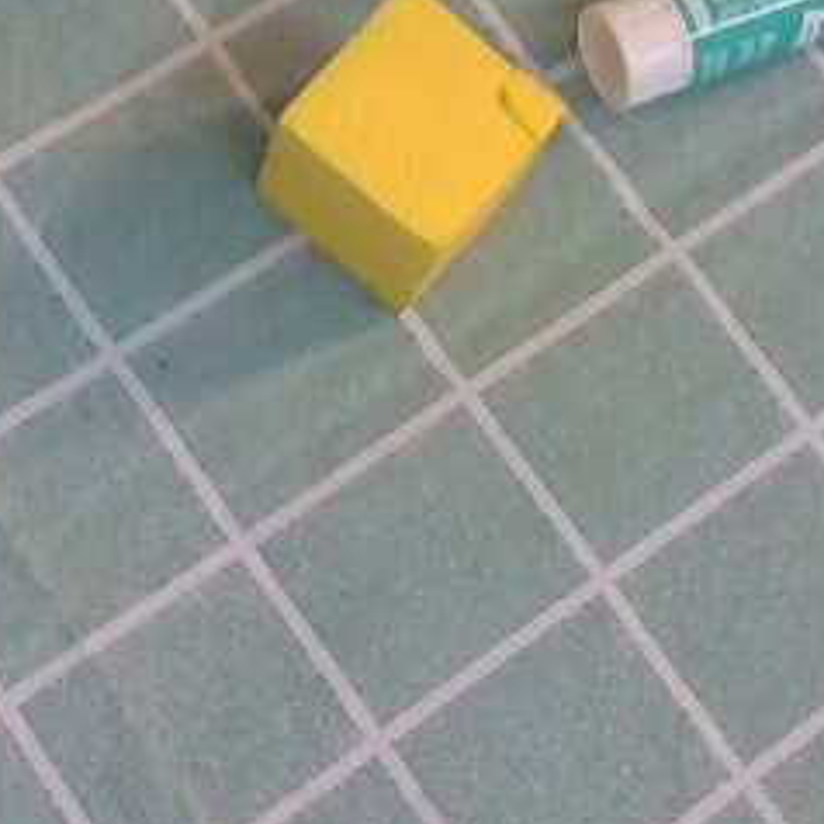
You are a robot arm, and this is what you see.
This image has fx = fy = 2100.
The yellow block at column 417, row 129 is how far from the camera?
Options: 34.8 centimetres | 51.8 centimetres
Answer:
34.8 centimetres
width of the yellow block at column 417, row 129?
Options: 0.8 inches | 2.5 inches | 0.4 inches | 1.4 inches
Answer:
1.4 inches
